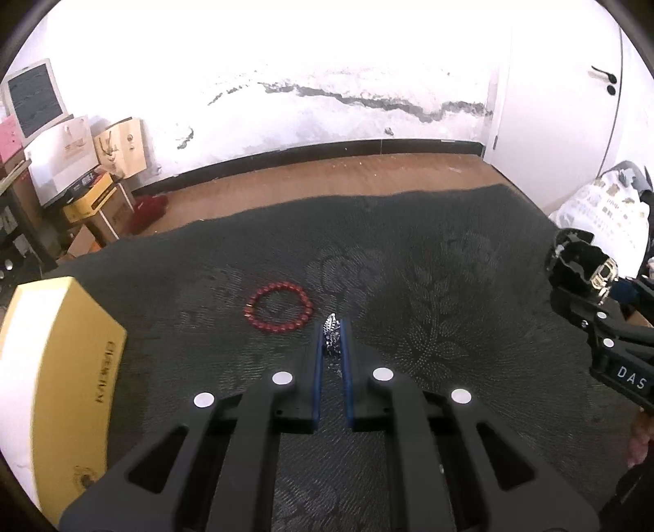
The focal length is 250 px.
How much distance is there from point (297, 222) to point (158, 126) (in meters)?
1.382

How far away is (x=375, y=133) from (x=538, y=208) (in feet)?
3.618

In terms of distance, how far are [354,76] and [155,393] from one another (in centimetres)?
149.2

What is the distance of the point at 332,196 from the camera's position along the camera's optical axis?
1.228 ft

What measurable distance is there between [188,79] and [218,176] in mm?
645

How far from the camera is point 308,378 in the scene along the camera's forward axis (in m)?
0.077

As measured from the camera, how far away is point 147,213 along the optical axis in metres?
1.110

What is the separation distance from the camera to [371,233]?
31.3 centimetres

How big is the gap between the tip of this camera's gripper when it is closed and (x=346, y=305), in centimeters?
11.6

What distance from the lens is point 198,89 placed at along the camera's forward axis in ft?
3.150

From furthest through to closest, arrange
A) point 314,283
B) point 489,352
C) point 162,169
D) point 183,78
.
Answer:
1. point 162,169
2. point 183,78
3. point 314,283
4. point 489,352

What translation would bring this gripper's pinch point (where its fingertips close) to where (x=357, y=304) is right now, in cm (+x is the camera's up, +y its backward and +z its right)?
(-0.4, -11.5, 3.0)

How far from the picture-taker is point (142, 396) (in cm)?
17.7

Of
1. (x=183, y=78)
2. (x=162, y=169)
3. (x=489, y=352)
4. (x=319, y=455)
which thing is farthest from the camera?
(x=162, y=169)

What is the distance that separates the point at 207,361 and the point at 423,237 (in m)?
0.287

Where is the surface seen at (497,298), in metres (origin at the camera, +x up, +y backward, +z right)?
(-0.038, -0.235, 0.192)

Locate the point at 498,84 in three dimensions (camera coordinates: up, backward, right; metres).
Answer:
(1.164, -1.009, 1.100)

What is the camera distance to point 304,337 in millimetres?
227

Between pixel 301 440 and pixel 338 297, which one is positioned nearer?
pixel 301 440

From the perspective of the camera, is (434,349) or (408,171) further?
(408,171)

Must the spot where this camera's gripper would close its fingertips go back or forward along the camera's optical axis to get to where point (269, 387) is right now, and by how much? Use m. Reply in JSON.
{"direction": "back", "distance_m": 0.061}

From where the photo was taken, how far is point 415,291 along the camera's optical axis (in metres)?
0.251

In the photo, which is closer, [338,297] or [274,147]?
[338,297]

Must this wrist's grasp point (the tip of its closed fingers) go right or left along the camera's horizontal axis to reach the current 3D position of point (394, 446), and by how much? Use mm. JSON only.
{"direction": "right", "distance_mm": 16}

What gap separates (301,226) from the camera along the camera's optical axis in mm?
330

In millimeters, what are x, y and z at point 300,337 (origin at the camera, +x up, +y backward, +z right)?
(-67, -227, -26)

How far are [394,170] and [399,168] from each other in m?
0.036
